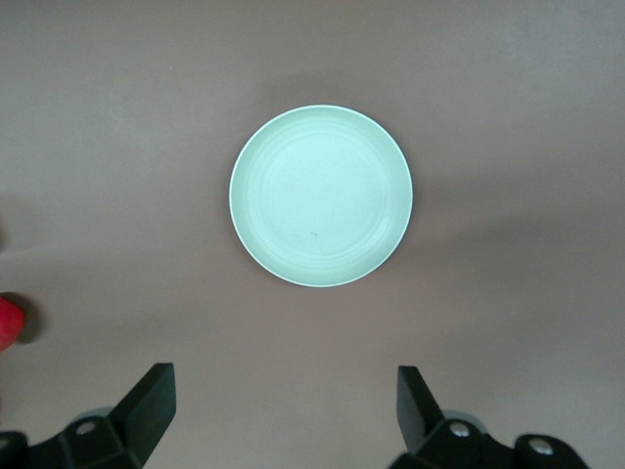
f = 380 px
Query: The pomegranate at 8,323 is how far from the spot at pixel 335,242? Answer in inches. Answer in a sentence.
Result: From the spot at pixel 335,242 to the pomegranate at 8,323 it is 17.3 inches.
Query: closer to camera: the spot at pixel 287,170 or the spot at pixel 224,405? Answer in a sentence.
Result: Comparing the spot at pixel 287,170 with the spot at pixel 224,405, the nearer to the camera is the spot at pixel 287,170.
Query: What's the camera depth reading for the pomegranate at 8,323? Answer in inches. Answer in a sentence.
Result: From the lens, the pomegranate at 8,323 is about 19.1 inches away.
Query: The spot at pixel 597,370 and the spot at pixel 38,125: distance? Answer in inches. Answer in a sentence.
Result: The vector from the spot at pixel 597,370 to the spot at pixel 38,125 has a length of 32.7 inches.
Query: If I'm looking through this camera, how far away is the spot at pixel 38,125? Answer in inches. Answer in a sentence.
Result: The estimated depth of the spot at pixel 38,125 from the camera is 18.3 inches.
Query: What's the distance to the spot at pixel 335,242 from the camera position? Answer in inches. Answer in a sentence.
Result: The range from the camera to the spot at pixel 335,242 is 19.6 inches.
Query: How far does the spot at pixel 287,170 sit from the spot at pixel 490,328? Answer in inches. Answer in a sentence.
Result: The straight-line distance between the spot at pixel 490,328 and the spot at pixel 287,170 is 14.1 inches.
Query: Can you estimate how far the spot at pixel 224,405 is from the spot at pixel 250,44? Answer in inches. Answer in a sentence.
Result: From the spot at pixel 250,44 to the spot at pixel 224,405 it is 19.5 inches.
